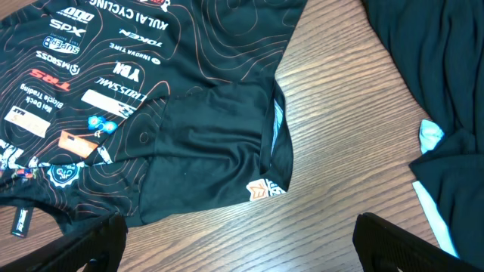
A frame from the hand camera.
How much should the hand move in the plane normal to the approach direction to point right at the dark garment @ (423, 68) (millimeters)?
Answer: right 223 millimeters / up 22 millimeters
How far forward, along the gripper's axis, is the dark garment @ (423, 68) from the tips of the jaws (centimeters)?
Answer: about 23.3 centimeters
